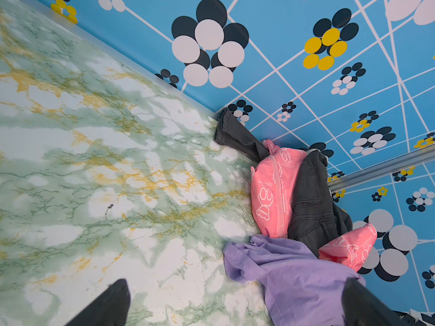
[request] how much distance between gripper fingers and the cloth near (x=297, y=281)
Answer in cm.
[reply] 39.7 cm
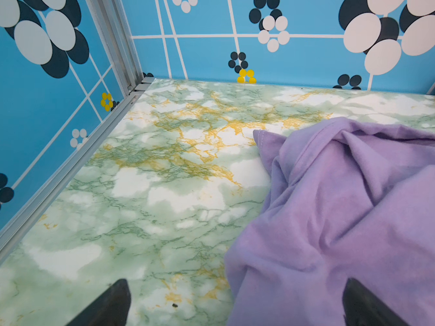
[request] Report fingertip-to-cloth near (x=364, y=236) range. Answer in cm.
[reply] 10.1 cm
